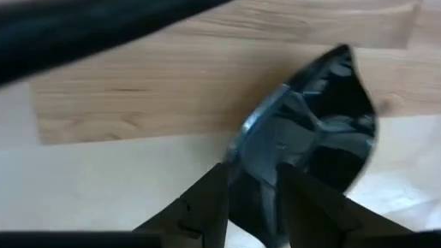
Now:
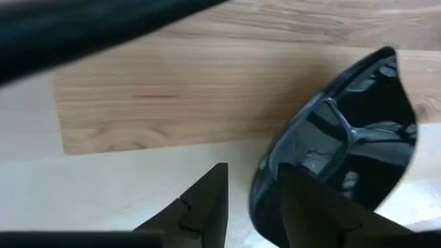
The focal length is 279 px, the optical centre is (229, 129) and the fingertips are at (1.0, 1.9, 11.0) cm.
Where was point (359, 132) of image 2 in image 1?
[324, 124]
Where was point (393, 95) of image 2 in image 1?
[354, 90]
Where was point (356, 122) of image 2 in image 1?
[322, 115]
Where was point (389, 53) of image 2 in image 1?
[342, 50]
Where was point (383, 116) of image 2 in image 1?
[346, 110]
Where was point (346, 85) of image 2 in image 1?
[309, 81]
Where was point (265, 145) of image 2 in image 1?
[235, 137]
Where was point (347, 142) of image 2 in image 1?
[313, 134]
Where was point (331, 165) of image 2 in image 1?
[300, 156]
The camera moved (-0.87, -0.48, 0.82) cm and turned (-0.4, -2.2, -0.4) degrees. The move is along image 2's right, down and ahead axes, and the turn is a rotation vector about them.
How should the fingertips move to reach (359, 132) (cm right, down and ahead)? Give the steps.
Same point in image 1: (324, 124)
Lens distortion: small
Without the rotation = (324, 124) rotated by (0.4, 2.2, 0.4) degrees = (336, 123)
Disparity in x = 336 - 359 = -23 px
Pixels from centre = 336 - 229 = 107 px
Depth = (focal length * move right - pixels from centre * move ahead) / disparity = (279 * (-0.87) - 107 * 0.82) / (-23) = (-242.73 - 87.74) / (-23) = -330.47 / (-23) = 14.4 cm
Right of the camera = (x - centre x) * depth / focal length = (359 - 229) * 14.4 / 279 = 6.7 cm
Down from the camera = (y - centre y) * depth / focal length = (132 - 129) * 14.4 / 279 = 0.2 cm
From the fingertips = (right, down, depth) - fingertips = (6.7, 0.2, 14.4) - (1.0, 1.9, 11.0) = (5.7, -1.7, 3.4) cm
Between the fingers? no
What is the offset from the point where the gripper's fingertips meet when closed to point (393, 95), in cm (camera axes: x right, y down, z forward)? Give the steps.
Same point in image 1: (354, 90)
Lens distortion: small
Without the rotation = (354, 90) rotated by (0.4, 2.2, 0.4) degrees = (368, 88)
Disparity in x = 368 - 393 = -25 px
Pixels from centre = 368 - 229 = 139 px
Depth = (focal length * move right - pixels from centre * move ahead) / disparity = (279 * (-0.87) - 139 * 0.82) / (-25) = (-242.73 - 113.98) / (-25) = -356.71 / (-25) = 14.3 cm
Right of the camera = (x - centre x) * depth / focal length = (393 - 229) * 14.3 / 279 = 8.4 cm
Down from the camera = (y - centre y) * depth / focal length = (95 - 129) * 14.3 / 279 = -1.7 cm
From the fingertips = (right, down, depth) - fingertips = (8.4, -1.7, 14.3) - (1.0, 1.9, 11.0) = (7.4, -3.6, 3.3) cm
Between the fingers? no
